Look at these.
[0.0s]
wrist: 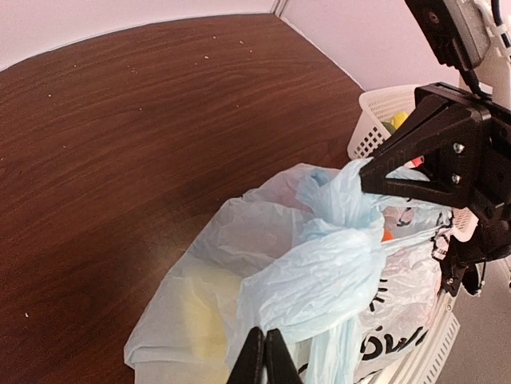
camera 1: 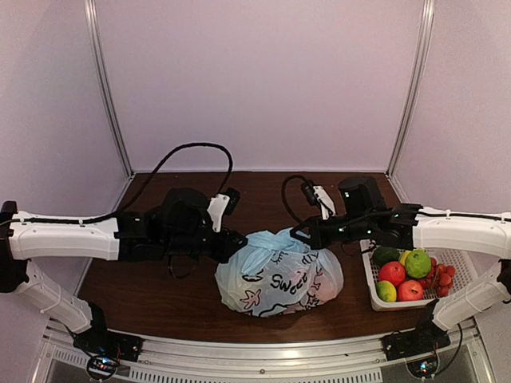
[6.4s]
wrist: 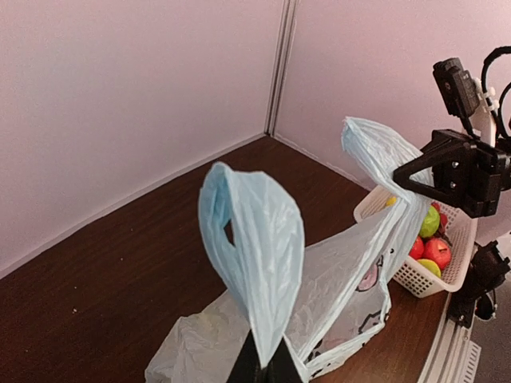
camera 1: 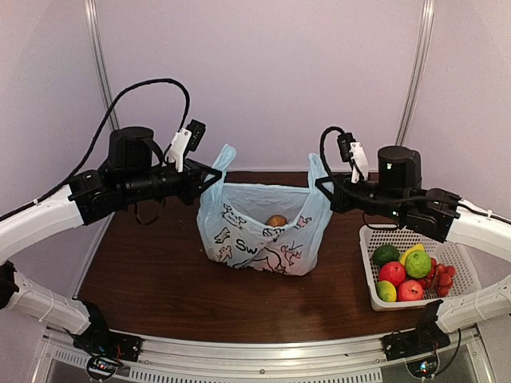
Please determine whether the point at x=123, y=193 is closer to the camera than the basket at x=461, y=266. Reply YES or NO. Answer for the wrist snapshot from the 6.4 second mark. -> NO
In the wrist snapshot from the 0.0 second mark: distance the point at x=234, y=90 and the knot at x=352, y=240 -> 0.374 metres
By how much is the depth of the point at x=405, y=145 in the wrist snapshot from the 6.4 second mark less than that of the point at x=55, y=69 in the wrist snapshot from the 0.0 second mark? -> 0.086 metres
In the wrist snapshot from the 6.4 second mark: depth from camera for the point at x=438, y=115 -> 0.565 metres
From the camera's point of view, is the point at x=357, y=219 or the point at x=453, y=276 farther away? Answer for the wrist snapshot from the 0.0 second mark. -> The point at x=453, y=276
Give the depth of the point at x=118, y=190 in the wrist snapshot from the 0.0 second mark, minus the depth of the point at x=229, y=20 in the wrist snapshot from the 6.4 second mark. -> -0.285 metres
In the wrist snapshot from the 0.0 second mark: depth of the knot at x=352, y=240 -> 0.114 metres
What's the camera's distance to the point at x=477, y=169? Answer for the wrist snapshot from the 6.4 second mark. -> 0.196 metres
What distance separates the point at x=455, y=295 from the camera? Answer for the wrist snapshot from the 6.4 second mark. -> 0.471 metres
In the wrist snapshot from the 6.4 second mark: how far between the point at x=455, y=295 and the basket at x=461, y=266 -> 0.103 metres
